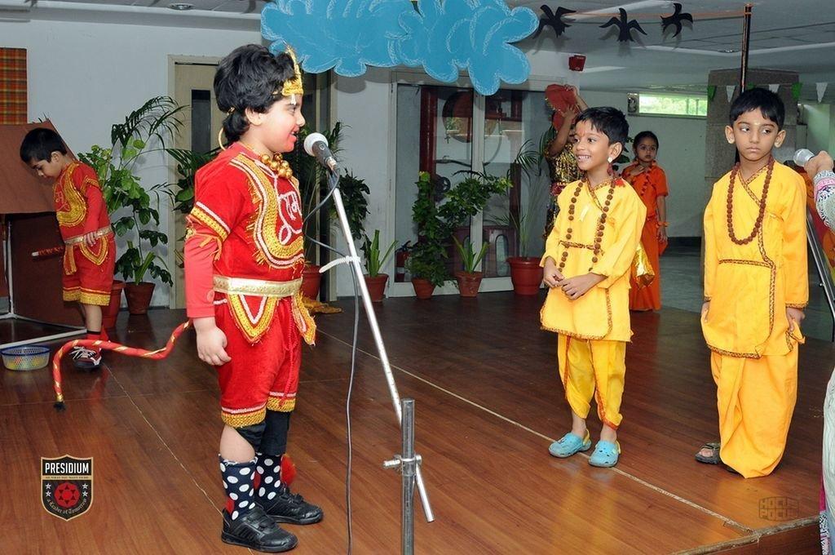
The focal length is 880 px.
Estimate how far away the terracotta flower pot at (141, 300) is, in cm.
662.5
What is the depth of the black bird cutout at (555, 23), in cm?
531.2
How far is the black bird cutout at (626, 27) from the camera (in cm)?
552.0
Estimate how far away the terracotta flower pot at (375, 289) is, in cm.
740.2
